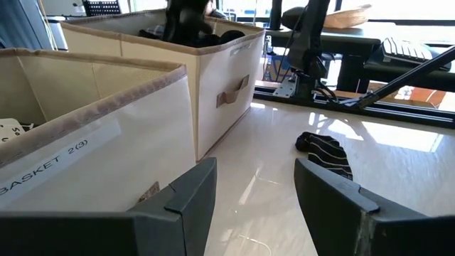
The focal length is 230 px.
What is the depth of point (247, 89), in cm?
57.4
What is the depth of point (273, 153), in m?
0.465
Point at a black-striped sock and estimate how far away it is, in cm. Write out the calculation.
Location: (326, 151)
Endpoints: (298, 138), (348, 162)
Span in the image = sqrt((348 - 298)^2 + (162 - 138)^2) = 55 px
Actual span ≈ 10.3 cm
Distance from the camera = focal length * actual span / span in the image = 230 * 10.3 / 55 = 43.1 cm
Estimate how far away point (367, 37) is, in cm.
81.2
